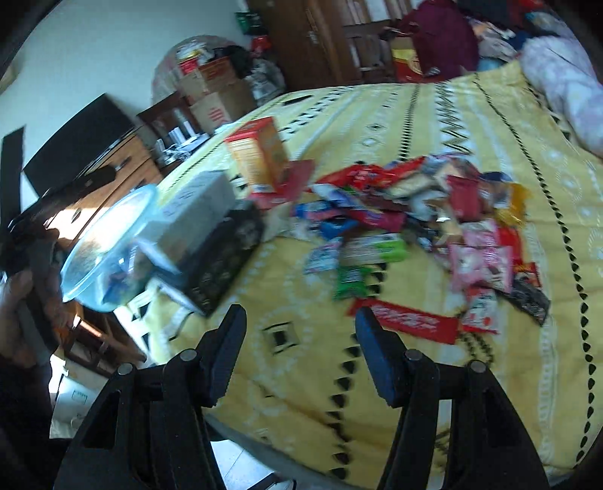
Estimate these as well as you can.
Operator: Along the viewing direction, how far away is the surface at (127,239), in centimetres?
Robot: 30.7 cm
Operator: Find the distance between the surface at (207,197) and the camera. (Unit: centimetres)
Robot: 30.2 cm
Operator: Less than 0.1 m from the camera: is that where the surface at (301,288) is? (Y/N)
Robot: N
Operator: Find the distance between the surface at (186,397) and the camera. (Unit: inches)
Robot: 2.2 in
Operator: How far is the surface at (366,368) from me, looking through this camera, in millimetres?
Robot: 199 mm
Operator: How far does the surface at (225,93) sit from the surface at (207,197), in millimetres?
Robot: 1632 mm
